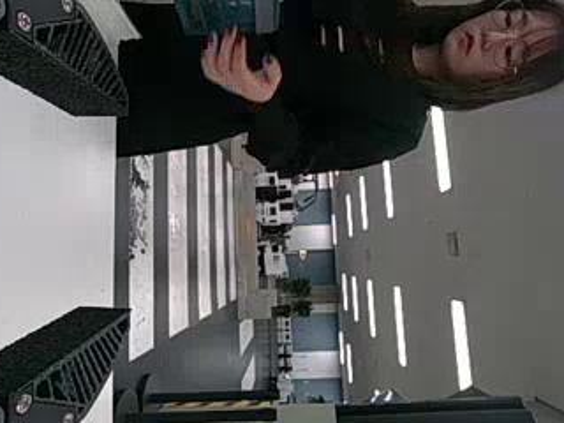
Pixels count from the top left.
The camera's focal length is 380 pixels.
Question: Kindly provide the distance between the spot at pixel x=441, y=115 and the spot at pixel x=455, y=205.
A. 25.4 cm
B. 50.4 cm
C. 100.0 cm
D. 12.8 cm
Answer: C

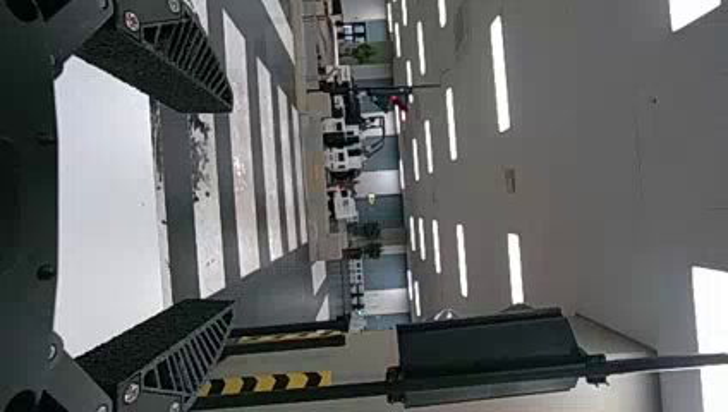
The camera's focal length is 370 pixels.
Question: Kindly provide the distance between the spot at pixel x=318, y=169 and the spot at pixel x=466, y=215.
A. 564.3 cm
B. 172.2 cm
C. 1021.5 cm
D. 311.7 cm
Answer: D

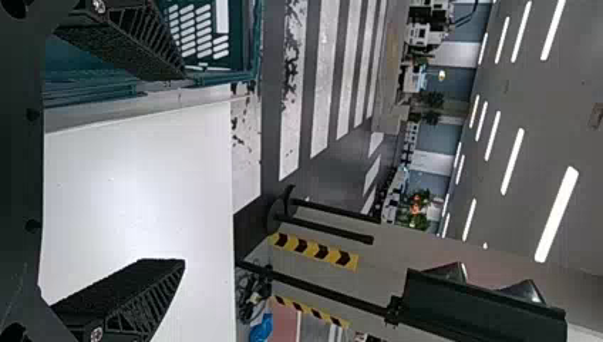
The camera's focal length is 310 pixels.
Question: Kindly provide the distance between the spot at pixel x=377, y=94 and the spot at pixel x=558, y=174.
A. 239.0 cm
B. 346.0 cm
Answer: B

